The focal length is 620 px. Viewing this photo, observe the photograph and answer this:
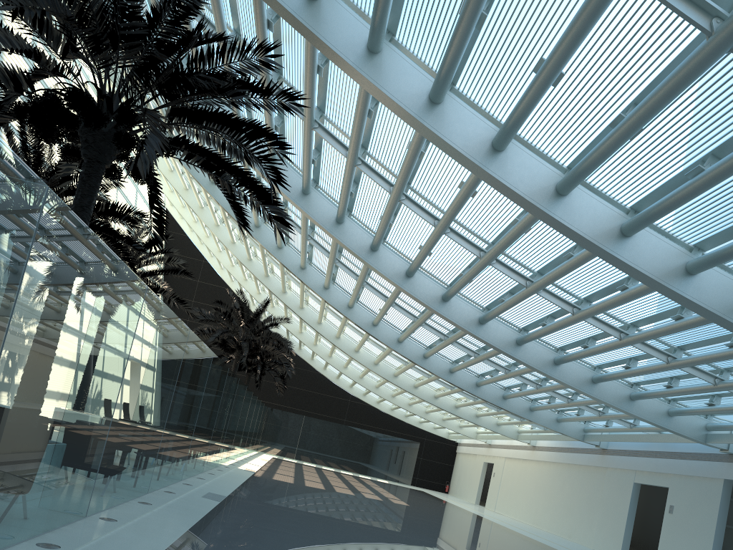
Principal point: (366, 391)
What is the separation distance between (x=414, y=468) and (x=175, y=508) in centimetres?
3013

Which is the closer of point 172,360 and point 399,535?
point 172,360

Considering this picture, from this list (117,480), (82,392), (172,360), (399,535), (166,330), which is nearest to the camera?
(82,392)

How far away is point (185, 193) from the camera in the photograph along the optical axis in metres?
25.4

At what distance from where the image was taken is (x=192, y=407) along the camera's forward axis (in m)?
11.7

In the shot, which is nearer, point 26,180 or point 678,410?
point 26,180

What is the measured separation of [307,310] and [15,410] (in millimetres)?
21350

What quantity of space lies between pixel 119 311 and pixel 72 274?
4.41ft

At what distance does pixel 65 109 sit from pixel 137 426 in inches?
151

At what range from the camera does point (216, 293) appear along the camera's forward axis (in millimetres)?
37848

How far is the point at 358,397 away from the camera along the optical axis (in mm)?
37840

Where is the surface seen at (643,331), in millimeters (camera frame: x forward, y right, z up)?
(10312, 4583, 991)

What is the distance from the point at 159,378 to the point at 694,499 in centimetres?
1314

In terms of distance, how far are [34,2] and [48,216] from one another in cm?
282

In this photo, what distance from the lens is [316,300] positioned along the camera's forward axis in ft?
74.5

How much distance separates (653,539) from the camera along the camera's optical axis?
78.5 feet

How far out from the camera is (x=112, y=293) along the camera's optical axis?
597cm

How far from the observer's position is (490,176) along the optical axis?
7638 mm

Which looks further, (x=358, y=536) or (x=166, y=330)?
(x=358, y=536)

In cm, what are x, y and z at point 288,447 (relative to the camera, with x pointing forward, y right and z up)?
(3638, -453, -331)

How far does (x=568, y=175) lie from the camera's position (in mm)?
7329

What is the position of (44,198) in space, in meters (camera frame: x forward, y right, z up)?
(4.23, -2.18, 1.31)

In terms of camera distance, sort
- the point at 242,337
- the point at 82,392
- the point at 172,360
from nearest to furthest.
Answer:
the point at 82,392 → the point at 172,360 → the point at 242,337
